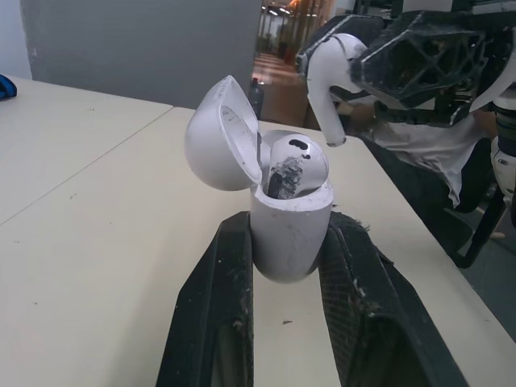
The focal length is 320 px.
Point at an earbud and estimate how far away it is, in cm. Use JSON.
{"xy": [300, 168], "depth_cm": 7.4}
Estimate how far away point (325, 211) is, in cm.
7.3
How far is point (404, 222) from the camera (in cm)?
40.4
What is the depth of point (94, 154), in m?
0.397
